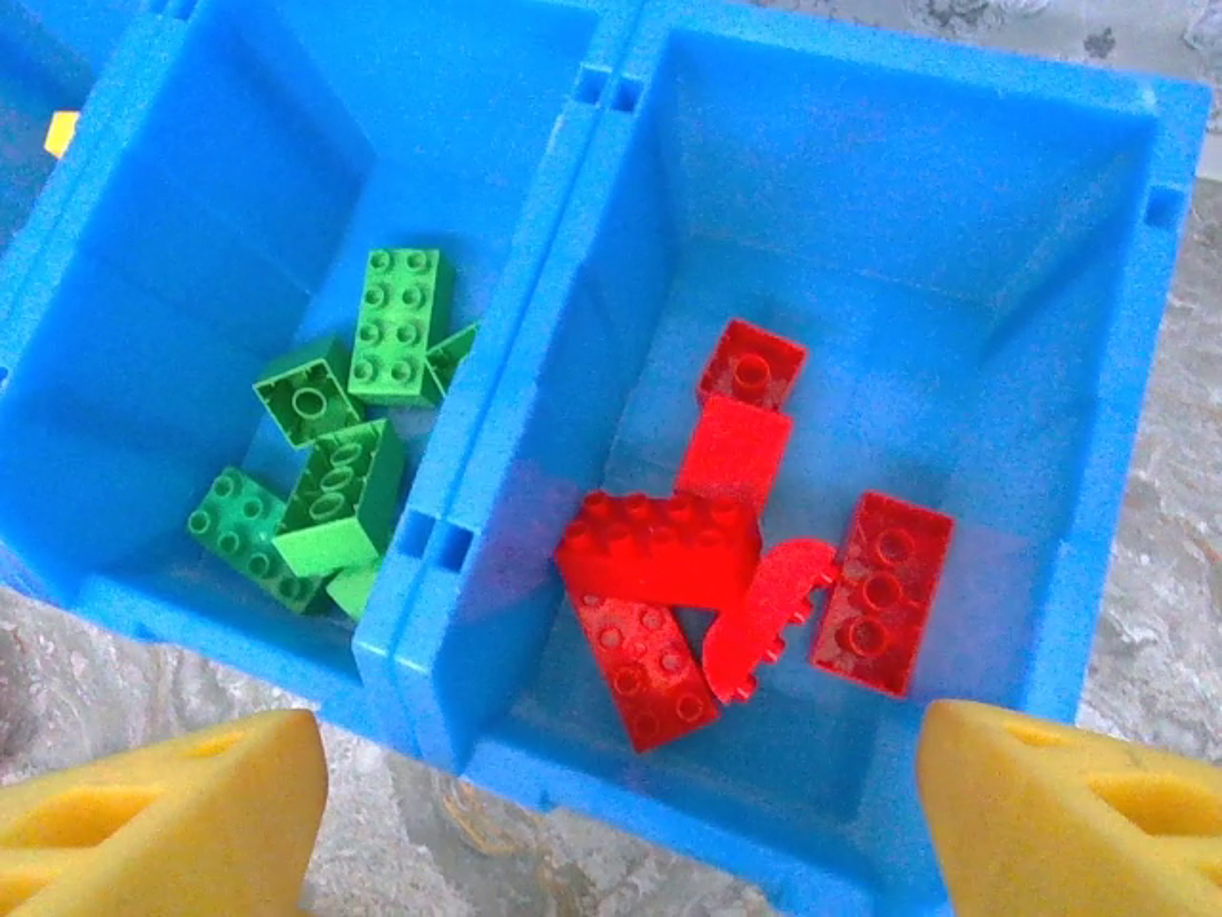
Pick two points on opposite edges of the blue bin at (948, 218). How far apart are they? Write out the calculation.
True size ≈ 15.2 cm
Edges: (496, 388), (1113, 524)
Apparent size = √((1113 - 496)² + (524 - 388)²) = 632 px
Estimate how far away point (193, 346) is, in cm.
28.8
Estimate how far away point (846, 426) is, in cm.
29.0
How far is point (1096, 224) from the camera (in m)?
0.204
